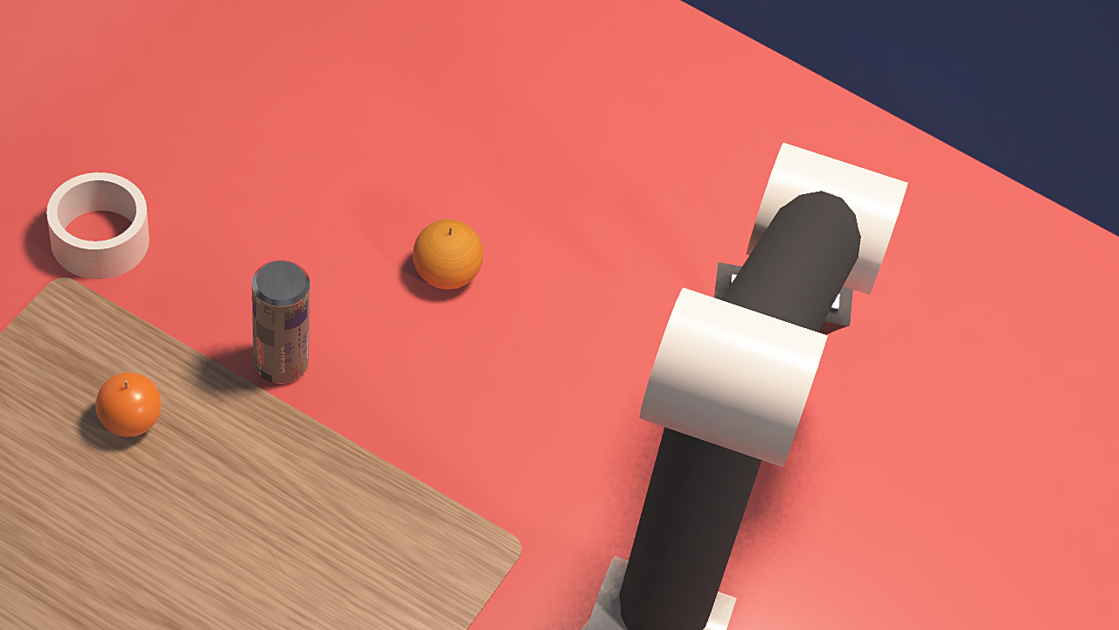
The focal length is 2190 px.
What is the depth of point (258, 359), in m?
2.073
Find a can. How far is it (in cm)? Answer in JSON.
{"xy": [281, 321], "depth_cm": 200.8}
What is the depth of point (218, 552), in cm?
198.0
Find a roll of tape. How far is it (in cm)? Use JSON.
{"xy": [92, 199], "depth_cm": 217.8}
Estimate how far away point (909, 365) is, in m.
2.185
